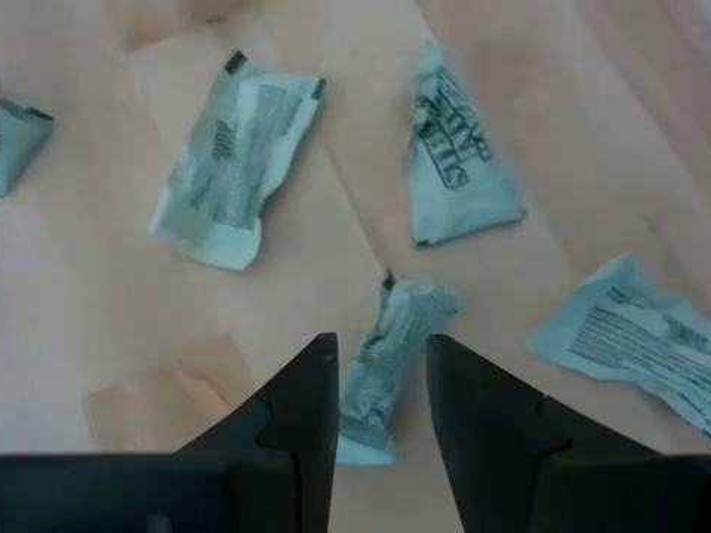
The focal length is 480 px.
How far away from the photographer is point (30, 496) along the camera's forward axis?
0.034m

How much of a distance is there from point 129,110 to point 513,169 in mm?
114

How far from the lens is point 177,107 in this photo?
5.59 inches

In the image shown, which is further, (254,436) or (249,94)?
(249,94)

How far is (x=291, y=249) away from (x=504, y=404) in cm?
7.7

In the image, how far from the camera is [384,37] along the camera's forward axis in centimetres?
14.7

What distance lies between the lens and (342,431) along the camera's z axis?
113 millimetres

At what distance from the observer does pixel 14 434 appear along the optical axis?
0.121 meters

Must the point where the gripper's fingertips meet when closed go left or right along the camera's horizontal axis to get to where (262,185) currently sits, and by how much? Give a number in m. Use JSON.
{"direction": "left", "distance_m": 0.032}

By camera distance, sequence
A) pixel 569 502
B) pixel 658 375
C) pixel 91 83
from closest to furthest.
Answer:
1. pixel 569 502
2. pixel 658 375
3. pixel 91 83

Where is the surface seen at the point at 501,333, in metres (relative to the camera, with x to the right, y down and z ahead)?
(0.038, 0.018, 0.127)

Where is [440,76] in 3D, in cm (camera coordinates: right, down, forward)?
(2.3, -5.3, 13.4)

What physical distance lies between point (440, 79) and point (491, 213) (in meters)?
0.040

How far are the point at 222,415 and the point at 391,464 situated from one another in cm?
4.5

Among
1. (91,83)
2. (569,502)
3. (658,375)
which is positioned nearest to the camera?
(569,502)

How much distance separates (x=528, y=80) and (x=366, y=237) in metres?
0.068

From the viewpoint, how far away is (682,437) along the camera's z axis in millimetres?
121

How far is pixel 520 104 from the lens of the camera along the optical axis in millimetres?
142

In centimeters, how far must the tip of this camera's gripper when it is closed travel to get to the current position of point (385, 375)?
0.7

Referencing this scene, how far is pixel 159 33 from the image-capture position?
148mm

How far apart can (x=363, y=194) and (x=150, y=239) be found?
0.061 metres

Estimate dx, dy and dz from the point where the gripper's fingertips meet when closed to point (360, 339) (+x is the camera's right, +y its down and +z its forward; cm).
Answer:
(-0.5, -0.1, 1.7)

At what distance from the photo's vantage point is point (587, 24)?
148 millimetres

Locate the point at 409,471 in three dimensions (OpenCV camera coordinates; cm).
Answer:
(1.3, 5.1, 11.9)

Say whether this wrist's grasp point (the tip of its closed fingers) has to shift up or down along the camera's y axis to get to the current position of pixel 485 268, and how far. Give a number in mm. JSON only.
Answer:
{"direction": "up", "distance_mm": 19}
